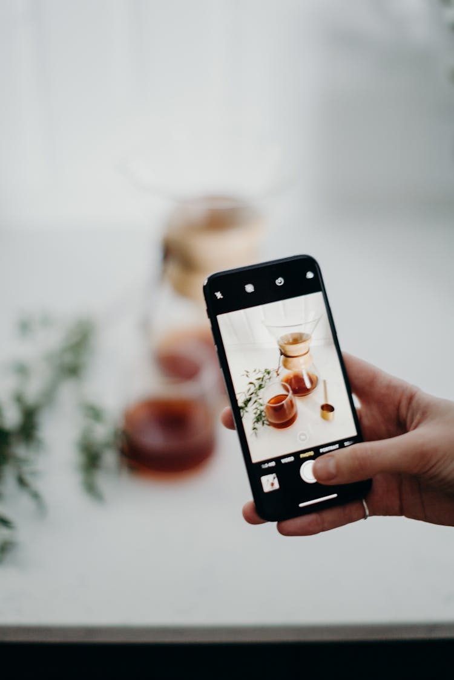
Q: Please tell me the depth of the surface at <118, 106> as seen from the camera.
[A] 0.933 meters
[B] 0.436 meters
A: A
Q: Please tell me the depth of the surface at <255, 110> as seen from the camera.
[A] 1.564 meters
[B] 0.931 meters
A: B
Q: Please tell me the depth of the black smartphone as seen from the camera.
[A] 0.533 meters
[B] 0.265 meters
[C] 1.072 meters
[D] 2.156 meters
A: A
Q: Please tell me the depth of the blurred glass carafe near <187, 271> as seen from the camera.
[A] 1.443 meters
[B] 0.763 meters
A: B
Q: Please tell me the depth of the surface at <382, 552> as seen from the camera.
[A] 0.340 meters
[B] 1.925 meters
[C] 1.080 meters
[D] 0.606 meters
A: D
